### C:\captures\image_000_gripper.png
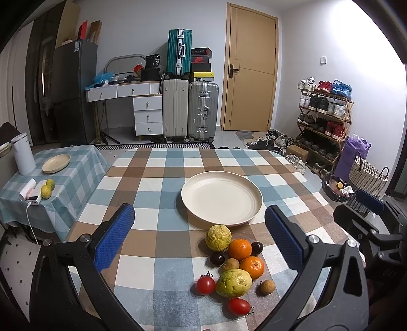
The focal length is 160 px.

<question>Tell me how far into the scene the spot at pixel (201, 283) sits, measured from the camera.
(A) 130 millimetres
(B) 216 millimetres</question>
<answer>(B)</answer>
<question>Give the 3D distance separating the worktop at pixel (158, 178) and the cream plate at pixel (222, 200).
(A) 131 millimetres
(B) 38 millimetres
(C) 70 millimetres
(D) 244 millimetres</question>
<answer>(D)</answer>
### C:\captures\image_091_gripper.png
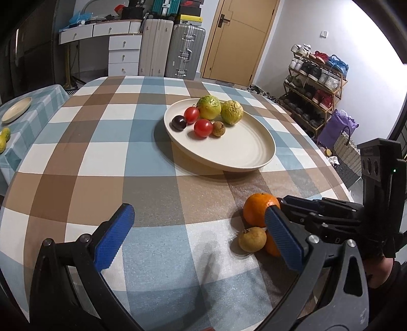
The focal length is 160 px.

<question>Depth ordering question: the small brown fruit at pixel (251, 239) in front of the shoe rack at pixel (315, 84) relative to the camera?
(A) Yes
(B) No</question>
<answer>(A)</answer>
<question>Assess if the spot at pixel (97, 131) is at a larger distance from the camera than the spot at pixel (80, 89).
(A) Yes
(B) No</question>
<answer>(B)</answer>
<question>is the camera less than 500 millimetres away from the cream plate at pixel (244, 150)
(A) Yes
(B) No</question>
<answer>(A)</answer>
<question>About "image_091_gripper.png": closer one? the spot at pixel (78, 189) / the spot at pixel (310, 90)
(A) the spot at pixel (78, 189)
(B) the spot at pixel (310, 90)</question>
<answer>(A)</answer>
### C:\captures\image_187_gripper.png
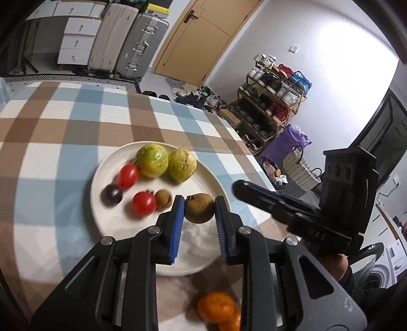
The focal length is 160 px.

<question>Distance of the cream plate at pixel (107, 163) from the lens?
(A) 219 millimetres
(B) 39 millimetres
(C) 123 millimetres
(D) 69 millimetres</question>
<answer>(A)</answer>
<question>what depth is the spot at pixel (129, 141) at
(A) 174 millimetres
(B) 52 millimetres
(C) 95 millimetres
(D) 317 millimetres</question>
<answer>(D)</answer>
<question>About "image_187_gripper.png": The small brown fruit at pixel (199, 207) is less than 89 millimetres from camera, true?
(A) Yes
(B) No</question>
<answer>(B)</answer>
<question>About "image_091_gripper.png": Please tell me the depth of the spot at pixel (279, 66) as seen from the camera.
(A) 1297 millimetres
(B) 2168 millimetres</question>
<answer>(B)</answer>
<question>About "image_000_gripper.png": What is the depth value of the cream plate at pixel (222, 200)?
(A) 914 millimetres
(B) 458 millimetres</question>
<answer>(B)</answer>
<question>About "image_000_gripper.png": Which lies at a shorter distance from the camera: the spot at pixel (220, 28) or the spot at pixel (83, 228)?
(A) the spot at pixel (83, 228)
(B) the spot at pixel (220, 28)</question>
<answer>(A)</answer>
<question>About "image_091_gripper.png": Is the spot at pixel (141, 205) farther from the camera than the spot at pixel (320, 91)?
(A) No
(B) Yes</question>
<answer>(A)</answer>
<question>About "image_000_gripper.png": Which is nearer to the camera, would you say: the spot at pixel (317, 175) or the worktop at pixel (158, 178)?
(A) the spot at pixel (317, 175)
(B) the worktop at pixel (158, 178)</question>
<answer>(B)</answer>
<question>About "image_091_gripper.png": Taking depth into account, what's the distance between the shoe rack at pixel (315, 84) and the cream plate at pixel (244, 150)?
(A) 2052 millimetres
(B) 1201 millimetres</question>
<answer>(A)</answer>
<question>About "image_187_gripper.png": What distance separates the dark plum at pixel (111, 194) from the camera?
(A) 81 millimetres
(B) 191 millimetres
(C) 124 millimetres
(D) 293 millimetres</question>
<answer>(B)</answer>
